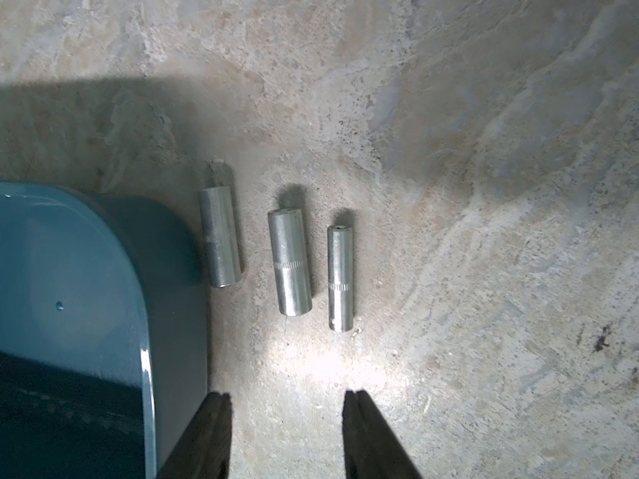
Question: 15 centimetres forward along the gripper axis — would that still leave it short of the outer socket near (x=291, y=268)? Write 1 for yes and 0 for no.
Answer: 0

